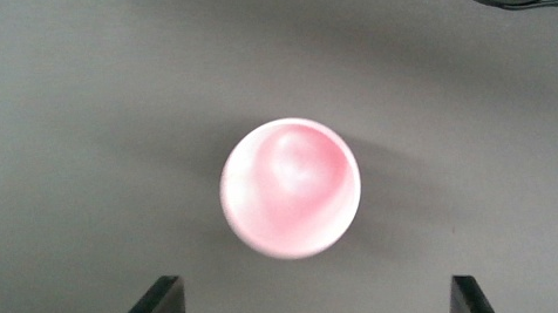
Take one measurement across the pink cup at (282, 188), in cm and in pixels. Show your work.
Actual span ≈ 7.8 cm
Edges: (220, 188), (360, 188)
Span in pixels = 360 − 220 = 140 px
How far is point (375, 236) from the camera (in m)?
0.336
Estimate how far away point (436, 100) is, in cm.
32.5
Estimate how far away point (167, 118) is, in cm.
33.3
